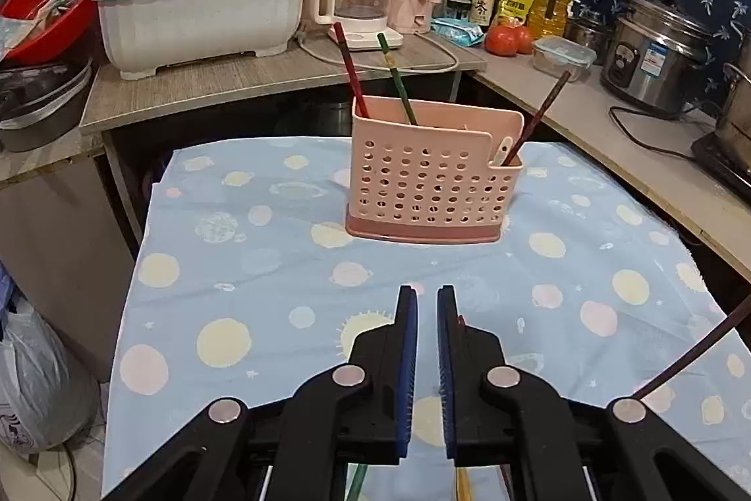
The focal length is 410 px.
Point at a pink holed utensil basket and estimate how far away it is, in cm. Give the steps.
Pixel: (427, 181)
Edges: (351, 165), (515, 180)
Size in the image = √((515 - 351)² + (180 - 165)²) = 165 px
Real size ≈ 18.0 cm
Depth = focal length · real size / size in the image = 410 · 18.0 / 165 = 44.7 cm
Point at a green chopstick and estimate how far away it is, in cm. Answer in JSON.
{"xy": [405, 97], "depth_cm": 42.8}
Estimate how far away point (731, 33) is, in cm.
82.4
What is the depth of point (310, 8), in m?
0.77
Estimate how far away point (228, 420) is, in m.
0.06
